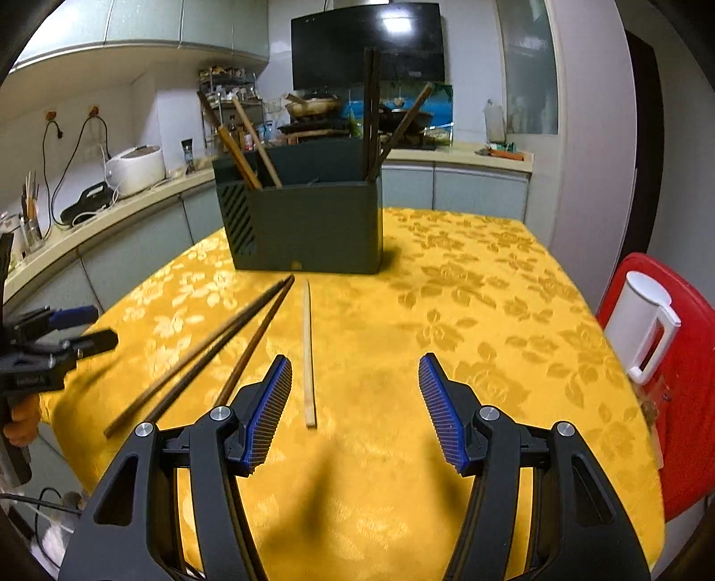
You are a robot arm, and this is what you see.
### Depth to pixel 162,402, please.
about 0.173 m

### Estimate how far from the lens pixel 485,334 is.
about 0.234 m

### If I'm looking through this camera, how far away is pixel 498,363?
about 0.203 m

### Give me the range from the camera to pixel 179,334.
about 0.254 m

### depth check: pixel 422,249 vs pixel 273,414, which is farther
pixel 422,249

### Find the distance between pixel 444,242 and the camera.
about 0.417 m

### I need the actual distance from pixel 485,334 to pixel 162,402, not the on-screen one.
about 0.290 m

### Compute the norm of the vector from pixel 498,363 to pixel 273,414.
about 0.187 m

